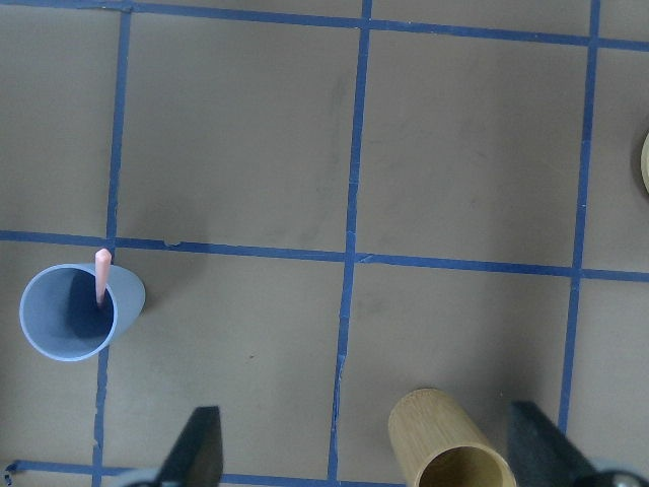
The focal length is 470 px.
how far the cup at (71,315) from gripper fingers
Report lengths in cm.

The distance separating the cup at (71,315) from the fingertips is 37.5cm.

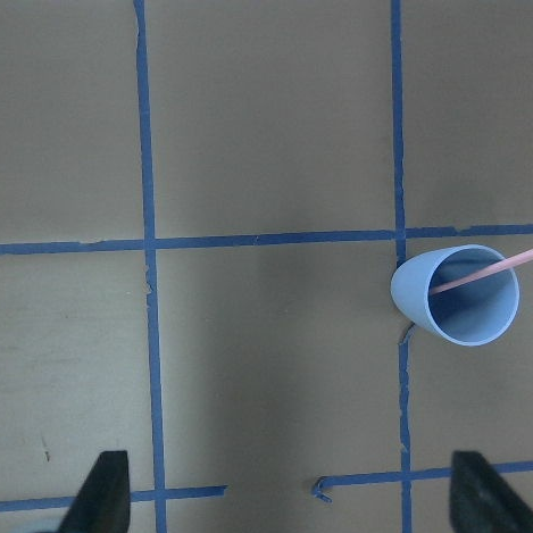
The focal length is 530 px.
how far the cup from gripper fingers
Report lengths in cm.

The distance separating the cup from the fingertips is 37.7cm.

